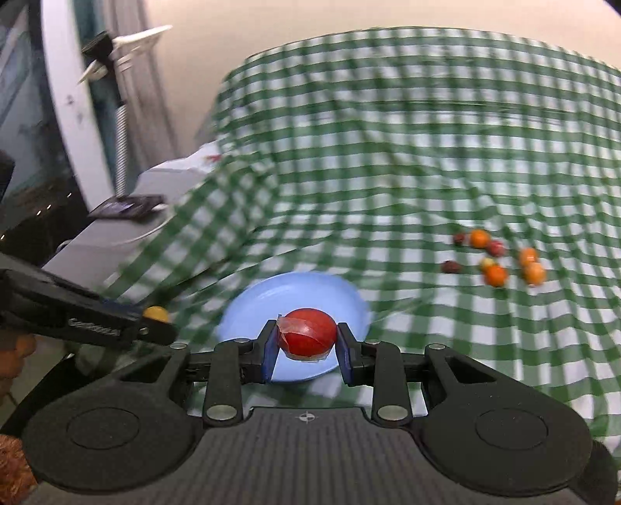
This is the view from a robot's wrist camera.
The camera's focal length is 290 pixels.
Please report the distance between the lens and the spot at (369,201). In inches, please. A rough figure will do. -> ~25 inches
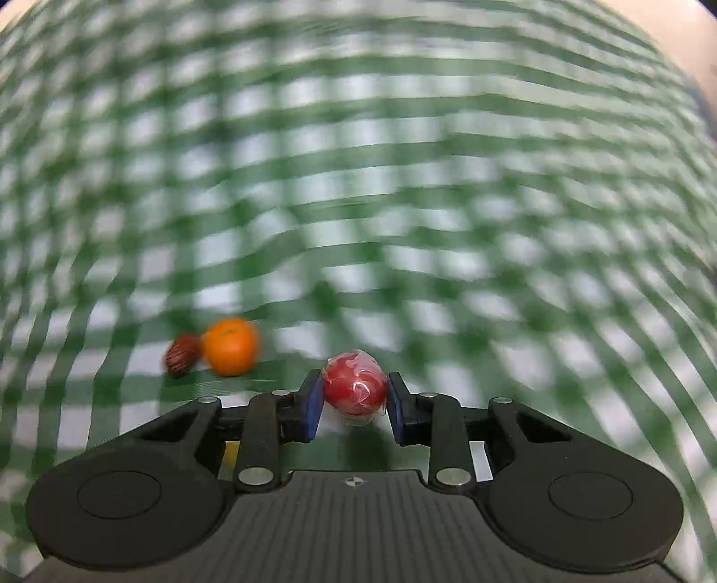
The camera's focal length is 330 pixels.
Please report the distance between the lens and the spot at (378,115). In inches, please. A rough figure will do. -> ~13 inches
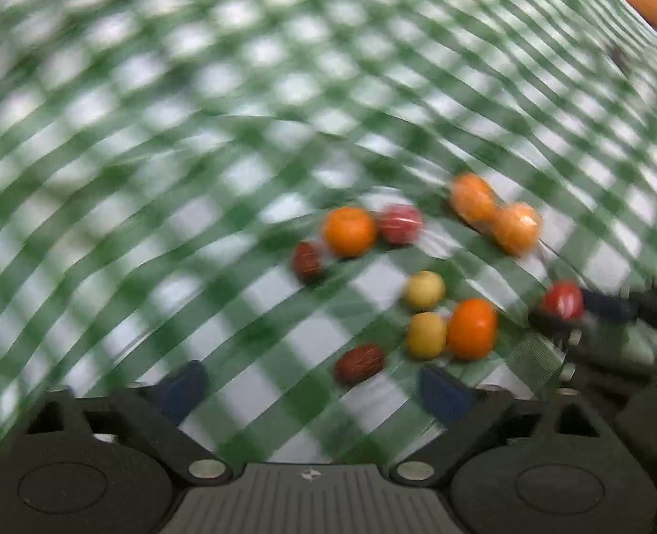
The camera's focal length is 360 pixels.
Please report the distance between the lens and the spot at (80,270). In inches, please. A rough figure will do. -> ~11 inches
